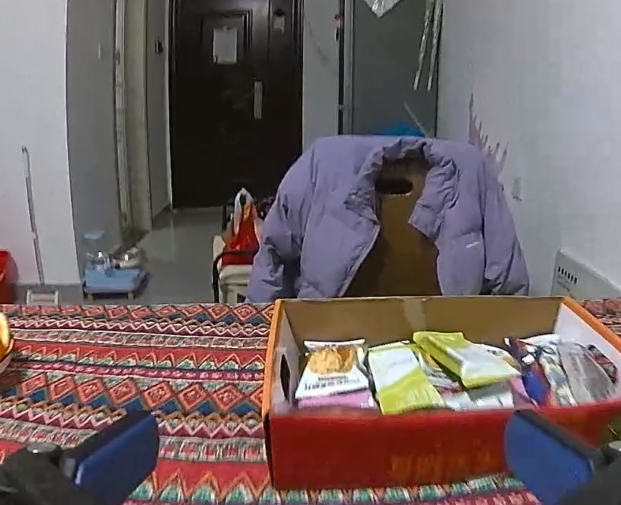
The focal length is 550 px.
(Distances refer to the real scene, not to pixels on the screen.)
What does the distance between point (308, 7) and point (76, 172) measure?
8.924 feet

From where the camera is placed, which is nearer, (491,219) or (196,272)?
(491,219)

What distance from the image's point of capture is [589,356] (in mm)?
464

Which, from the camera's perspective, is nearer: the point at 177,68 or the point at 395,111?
the point at 395,111

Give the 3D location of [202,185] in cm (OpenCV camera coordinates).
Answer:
(-97.6, -61.1, 486.6)

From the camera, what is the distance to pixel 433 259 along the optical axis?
4.326ft

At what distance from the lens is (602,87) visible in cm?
131.2

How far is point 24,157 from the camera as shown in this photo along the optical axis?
8.410 ft

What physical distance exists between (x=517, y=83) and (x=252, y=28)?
3189mm

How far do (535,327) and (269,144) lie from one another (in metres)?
4.390

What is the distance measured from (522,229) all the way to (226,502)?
1.780 meters

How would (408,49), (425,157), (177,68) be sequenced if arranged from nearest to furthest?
(425,157) → (408,49) → (177,68)

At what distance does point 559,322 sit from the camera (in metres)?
0.575

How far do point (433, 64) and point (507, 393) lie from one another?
285.8 cm

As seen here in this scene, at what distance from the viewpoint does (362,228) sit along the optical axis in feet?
4.252

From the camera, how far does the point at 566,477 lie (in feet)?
0.323

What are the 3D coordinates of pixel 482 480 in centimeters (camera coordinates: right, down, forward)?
(13.2, 17.5, 38.1)

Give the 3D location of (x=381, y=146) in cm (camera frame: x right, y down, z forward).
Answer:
(16.8, -25.4, 129.3)

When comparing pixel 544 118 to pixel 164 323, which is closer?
pixel 164 323

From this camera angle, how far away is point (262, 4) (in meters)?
4.445

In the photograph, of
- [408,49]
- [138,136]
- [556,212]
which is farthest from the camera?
[138,136]

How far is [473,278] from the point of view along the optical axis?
127.5 centimetres

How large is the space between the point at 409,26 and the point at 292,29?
6.209 feet
